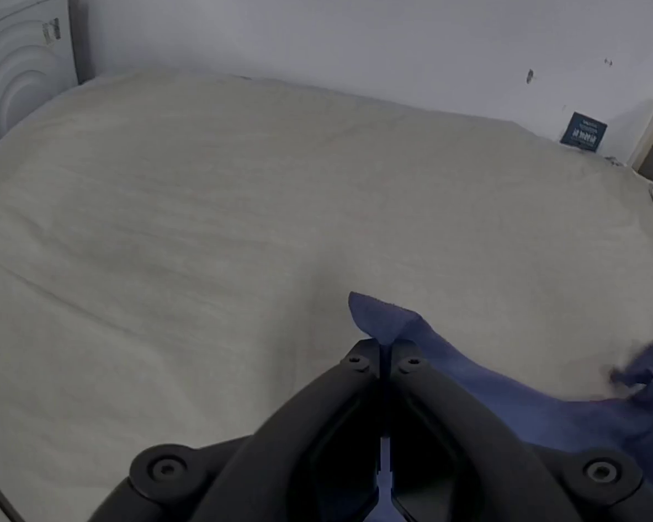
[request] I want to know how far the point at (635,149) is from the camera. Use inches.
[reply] The point at (635,149) sits about 29.3 in away.
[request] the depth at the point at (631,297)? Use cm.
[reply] Around 37.8 cm.
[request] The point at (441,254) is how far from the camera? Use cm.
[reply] That's 42.5 cm.
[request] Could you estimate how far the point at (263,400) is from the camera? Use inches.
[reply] Looks like 11.5 in.
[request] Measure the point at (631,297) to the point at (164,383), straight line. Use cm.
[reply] The distance is about 71.0 cm.
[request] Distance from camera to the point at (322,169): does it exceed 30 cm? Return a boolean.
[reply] True
